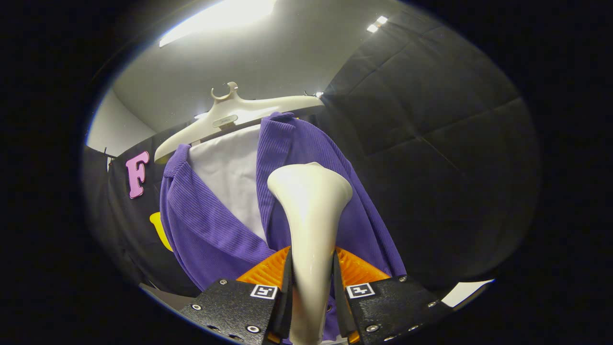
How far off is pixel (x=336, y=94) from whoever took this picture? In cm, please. 86.0 centimetres.
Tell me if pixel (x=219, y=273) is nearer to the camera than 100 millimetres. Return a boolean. False
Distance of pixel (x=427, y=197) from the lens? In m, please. 0.492 metres.
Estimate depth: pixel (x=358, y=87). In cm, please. 66.6 centimetres.
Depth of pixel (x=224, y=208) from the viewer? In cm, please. 19.0 centimetres.
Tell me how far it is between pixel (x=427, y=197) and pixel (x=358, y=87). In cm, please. 69.2 centimetres.
